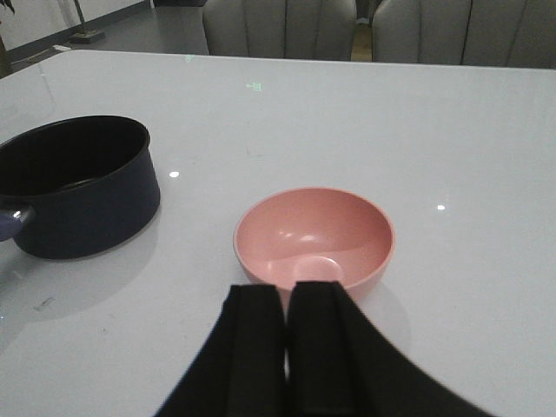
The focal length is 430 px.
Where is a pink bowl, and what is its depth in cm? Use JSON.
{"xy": [301, 234], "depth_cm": 41.4}
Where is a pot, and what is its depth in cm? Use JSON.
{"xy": [80, 191], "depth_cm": 38.6}
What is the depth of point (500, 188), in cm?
49.0
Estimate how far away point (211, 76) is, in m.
0.859
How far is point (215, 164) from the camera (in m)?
0.574
